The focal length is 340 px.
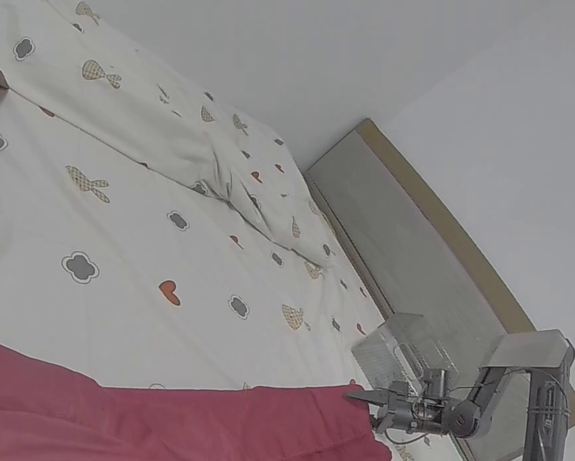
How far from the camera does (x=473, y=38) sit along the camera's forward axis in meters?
1.41

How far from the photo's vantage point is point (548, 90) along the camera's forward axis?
1.24m

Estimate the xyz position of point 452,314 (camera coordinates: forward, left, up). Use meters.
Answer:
(1.063, -0.563, -0.270)

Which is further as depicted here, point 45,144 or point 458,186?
point 458,186

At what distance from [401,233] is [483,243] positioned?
0.33 meters

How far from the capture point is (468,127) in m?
1.42

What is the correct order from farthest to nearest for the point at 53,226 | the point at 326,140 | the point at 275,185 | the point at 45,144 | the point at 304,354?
the point at 326,140 > the point at 275,185 > the point at 304,354 > the point at 45,144 > the point at 53,226

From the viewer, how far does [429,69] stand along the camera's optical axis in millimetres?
1487

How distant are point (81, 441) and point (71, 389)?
1.75 inches

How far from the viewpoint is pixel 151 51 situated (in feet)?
3.25

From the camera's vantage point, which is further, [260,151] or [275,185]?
[260,151]

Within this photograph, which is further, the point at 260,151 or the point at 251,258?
the point at 260,151

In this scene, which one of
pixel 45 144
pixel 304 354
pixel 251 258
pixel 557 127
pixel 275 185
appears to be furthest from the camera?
pixel 557 127

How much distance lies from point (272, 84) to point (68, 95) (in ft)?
2.75

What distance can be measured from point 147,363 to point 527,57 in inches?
74.27

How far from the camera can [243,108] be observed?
1.31 meters

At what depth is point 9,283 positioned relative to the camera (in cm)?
29.8

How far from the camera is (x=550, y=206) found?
1106 millimetres

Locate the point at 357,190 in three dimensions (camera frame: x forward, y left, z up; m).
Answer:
(1.473, -0.296, 0.177)

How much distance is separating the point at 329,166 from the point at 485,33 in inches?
39.30

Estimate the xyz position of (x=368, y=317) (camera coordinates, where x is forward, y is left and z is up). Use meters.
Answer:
(1.069, -0.266, -0.278)

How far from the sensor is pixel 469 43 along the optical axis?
1.43m

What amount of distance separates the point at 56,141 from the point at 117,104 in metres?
0.16
